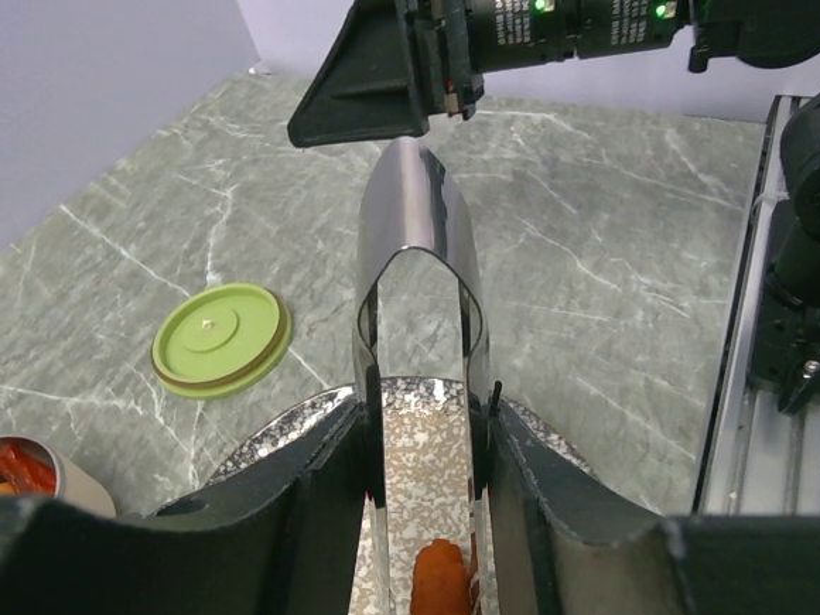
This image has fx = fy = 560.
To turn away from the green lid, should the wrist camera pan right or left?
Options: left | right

right

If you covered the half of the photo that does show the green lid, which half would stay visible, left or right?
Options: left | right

right

